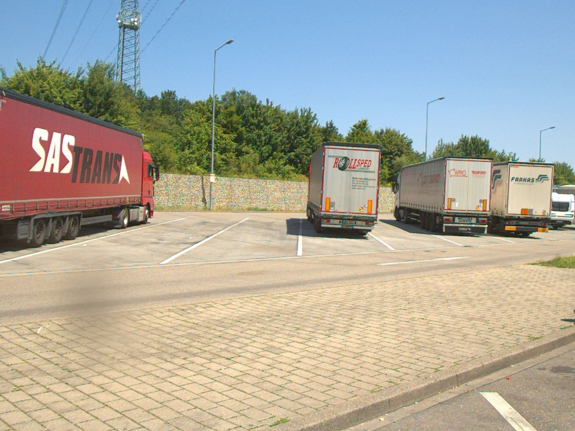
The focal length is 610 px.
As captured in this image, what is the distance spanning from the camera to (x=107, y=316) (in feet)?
23.9

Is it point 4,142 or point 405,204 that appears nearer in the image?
point 4,142

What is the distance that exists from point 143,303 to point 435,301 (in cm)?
436

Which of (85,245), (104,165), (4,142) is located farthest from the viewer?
(104,165)

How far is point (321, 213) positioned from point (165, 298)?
57.1 feet

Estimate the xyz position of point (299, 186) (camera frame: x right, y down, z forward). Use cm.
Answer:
(109, -254, 5604)

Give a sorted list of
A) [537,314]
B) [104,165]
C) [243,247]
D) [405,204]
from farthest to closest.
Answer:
[405,204] > [104,165] > [243,247] > [537,314]

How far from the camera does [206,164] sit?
5146cm

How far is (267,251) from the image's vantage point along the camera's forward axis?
65.1 feet

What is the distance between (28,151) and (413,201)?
28.1m

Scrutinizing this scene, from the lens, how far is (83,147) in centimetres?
2078

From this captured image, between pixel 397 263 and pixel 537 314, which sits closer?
pixel 537 314

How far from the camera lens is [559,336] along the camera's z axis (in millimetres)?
6942

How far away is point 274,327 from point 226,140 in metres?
47.2

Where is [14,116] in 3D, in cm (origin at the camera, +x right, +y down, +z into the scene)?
(-699, -244, 1585)

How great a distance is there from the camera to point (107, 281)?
1179 cm

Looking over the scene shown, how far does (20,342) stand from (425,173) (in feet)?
108

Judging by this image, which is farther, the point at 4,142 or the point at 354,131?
the point at 354,131

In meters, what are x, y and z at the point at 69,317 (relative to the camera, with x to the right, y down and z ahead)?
(-2.51, 1.12, 7.11)

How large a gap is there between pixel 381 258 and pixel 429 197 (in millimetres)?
18193

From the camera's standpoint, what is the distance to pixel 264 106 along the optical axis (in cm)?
5877

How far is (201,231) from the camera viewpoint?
26.4 meters

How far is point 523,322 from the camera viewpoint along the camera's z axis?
25.4 ft
